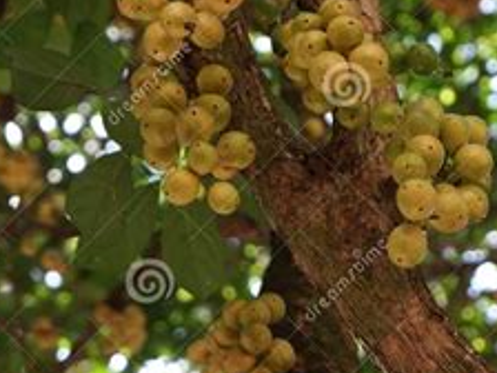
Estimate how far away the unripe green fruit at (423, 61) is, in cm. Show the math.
Edge pixels: (406, 59), (439, 59)
Actual size ≈ 4.7 cm
Apparent size = 439 - 406 = 33 px
Focal length ≈ 1490 px
Distance from the camera = focal length × actual size / apparent size = 1490 × 4.7 / 33 = 212.2 cm
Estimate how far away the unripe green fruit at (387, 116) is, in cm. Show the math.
Edge pixels: (389, 101), (389, 135)
Actual size ≈ 4.4 cm
Apparent size = 135 - 101 = 34 px
Distance from the camera = focal length × actual size / apparent size = 1490 × 4.4 / 34 = 192.8 cm
